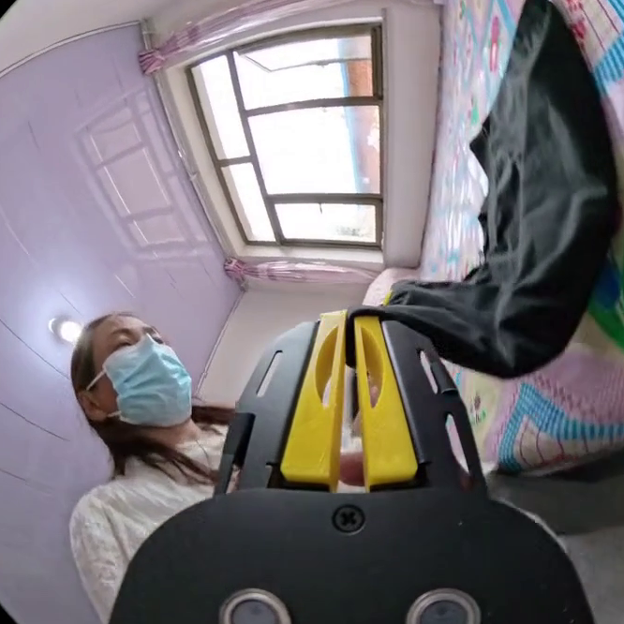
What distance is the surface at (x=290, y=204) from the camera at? around 304 centimeters
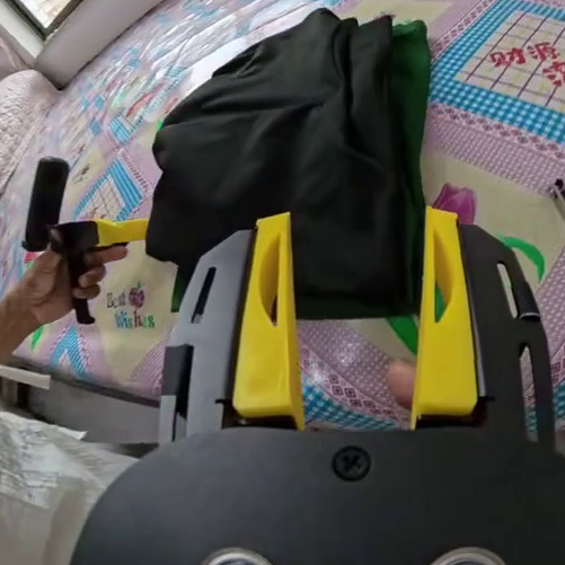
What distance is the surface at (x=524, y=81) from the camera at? around 28 centimeters
